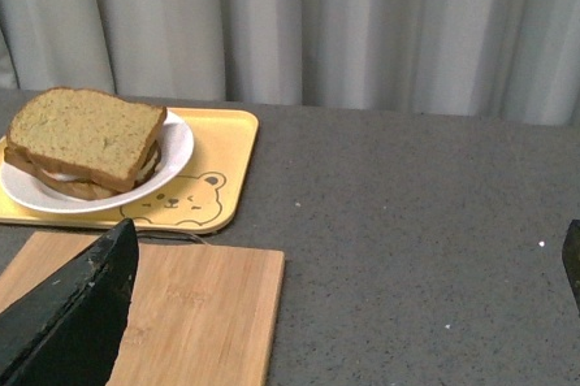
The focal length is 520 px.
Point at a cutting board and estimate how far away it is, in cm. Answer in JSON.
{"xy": [194, 354], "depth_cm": 36.8}
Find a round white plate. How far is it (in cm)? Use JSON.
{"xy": [24, 187], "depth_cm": 52.2}
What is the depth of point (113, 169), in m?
0.50
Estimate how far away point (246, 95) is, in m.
0.76
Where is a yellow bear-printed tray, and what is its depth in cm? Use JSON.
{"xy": [197, 202], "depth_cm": 54.8}
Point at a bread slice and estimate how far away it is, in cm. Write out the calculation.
Location: (90, 135)
Edge pixels: (11, 122), (151, 151)
Span in the image = sqrt((151 - 11)^2 + (151 - 122)^2) = 143 px
True span ≈ 14.3 cm
Depth = focal length * true span / span in the image = 520 * 14.3 / 143 = 52.0 cm
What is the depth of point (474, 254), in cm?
48.5
